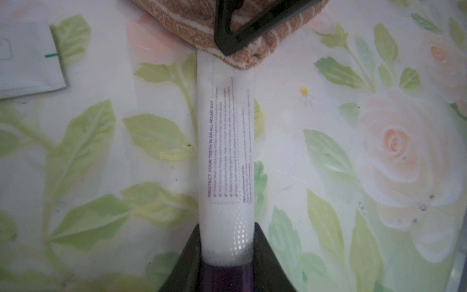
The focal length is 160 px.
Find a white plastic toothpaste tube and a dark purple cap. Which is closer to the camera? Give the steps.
White plastic toothpaste tube: at (226, 84), depth ≈ 11.6 cm
Dark purple cap: at (232, 279), depth ≈ 7.1 cm
Depths: 7.1 < 11.6
Closer: dark purple cap
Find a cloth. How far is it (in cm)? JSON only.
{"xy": [187, 17], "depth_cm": 12.1}
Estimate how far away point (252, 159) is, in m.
0.104
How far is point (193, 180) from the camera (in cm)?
10.3
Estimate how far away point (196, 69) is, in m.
0.123
